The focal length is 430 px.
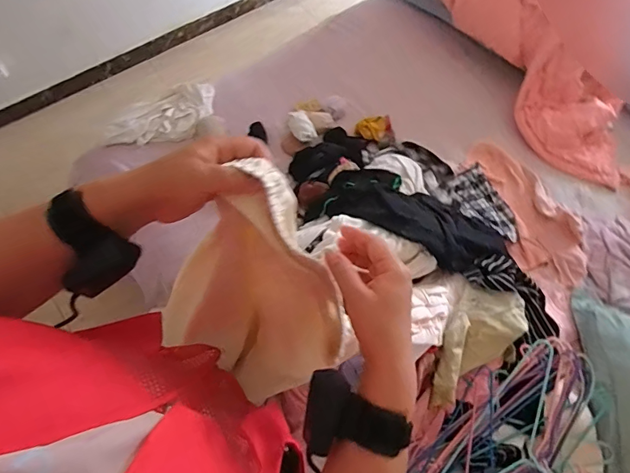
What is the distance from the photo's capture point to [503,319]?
2.902ft

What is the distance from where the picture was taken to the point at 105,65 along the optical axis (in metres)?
1.830

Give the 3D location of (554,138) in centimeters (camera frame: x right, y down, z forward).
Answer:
(67.1, -27.6, 119.5)

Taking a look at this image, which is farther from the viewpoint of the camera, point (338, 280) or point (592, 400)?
point (592, 400)

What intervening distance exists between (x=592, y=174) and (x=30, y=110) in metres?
2.065

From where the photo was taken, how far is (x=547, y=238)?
3.577 ft

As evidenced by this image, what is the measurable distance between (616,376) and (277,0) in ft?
6.672

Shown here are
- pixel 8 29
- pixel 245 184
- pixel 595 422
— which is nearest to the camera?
pixel 245 184

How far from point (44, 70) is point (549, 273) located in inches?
76.25

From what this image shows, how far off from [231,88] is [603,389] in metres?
1.185

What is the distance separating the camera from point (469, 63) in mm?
1328

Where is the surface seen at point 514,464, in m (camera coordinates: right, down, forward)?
(0.388, 0.443, 0.830)

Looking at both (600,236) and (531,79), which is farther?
(531,79)

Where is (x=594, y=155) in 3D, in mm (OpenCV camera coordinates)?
(780, -225, 1188)

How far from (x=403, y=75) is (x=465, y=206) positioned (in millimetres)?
524

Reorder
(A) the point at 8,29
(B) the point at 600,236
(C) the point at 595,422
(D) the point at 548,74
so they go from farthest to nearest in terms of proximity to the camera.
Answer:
(A) the point at 8,29, (D) the point at 548,74, (B) the point at 600,236, (C) the point at 595,422

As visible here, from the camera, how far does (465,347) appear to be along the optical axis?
898 millimetres

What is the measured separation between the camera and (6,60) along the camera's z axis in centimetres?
159.4

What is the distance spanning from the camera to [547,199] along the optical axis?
3.637 ft

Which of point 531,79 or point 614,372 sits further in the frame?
point 531,79

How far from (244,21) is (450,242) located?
5.373 ft

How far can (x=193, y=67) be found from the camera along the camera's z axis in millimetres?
2022

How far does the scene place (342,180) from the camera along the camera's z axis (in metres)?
1.054
